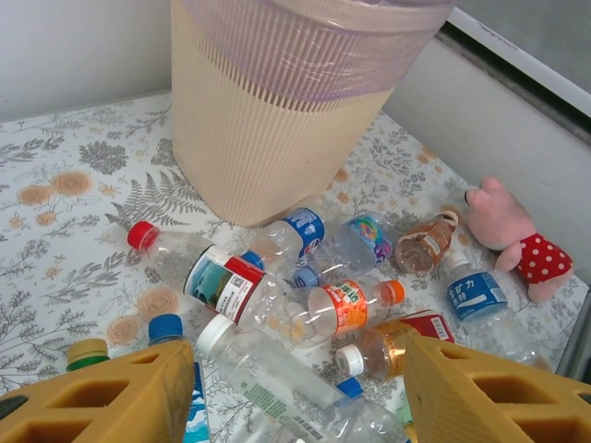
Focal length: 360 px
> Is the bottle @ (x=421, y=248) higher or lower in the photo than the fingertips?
In the photo, the bottle @ (x=421, y=248) appears higher than the fingertips.
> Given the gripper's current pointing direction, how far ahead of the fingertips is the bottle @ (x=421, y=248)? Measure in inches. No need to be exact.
The bottle @ (x=421, y=248) is 14 inches ahead.
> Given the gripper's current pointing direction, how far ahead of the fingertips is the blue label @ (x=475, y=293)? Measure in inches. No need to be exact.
The blue label @ (x=475, y=293) is 13 inches ahead.
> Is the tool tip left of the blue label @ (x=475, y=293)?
Yes.
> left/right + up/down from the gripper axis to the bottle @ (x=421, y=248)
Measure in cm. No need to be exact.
Aligning the claw with the bottle @ (x=421, y=248) in gripper coordinates takes 17 centimetres to the right and 17 centimetres down.
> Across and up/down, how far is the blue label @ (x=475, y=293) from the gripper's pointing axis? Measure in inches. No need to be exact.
You'd move 9 inches to the right and 8 inches down.
